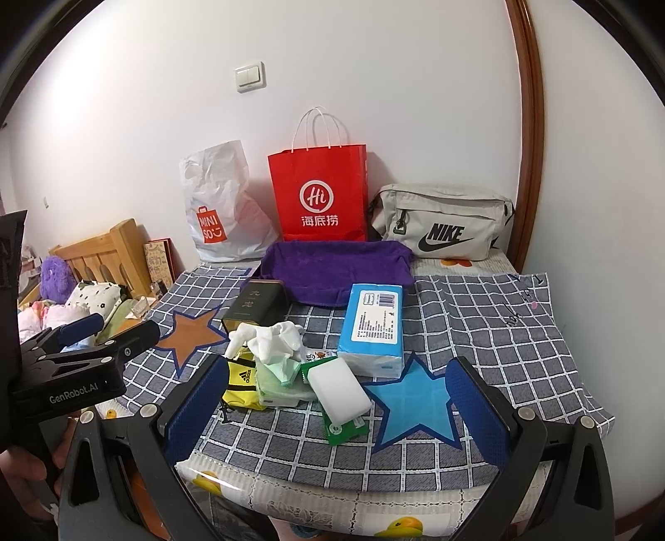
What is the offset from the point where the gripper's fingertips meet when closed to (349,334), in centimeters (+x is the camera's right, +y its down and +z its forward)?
(1.5, 3.7, 23.1)

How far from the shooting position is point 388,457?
24.7 centimetres

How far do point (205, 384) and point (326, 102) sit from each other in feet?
2.349

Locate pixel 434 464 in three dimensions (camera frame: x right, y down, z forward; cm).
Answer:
(11.3, 21.4, 23.1)

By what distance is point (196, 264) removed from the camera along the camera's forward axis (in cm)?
93.2

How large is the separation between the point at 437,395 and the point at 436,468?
0.107 m

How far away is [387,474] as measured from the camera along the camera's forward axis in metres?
0.230

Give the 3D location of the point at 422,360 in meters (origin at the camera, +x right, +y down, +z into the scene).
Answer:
(0.132, 0.121, 0.375)

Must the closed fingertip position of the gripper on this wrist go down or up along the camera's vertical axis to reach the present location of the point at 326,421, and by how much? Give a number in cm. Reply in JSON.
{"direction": "down", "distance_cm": 14.3}

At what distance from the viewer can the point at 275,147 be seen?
0.655m

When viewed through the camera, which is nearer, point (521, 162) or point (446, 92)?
point (446, 92)

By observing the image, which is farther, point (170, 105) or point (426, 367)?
point (170, 105)

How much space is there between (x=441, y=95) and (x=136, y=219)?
1230mm

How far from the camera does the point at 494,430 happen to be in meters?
0.063

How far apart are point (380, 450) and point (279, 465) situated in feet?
0.412

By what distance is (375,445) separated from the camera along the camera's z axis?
0.885 feet

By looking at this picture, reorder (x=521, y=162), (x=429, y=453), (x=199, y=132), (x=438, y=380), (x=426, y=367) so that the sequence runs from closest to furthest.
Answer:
(x=429, y=453) < (x=438, y=380) < (x=426, y=367) < (x=521, y=162) < (x=199, y=132)

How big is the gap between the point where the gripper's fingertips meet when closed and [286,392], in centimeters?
21.2

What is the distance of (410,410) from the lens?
302 mm

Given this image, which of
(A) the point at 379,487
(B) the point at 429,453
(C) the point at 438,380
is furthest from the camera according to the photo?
(C) the point at 438,380

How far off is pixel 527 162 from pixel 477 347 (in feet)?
1.908

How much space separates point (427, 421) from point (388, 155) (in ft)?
2.094

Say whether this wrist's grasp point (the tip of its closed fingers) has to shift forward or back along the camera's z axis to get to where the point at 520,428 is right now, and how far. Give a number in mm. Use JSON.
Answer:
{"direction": "back", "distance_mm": 73}

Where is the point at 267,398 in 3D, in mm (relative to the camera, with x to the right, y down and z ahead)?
(-91, 149, 298)

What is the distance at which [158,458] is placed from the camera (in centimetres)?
4.3

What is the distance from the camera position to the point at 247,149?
0.662 meters
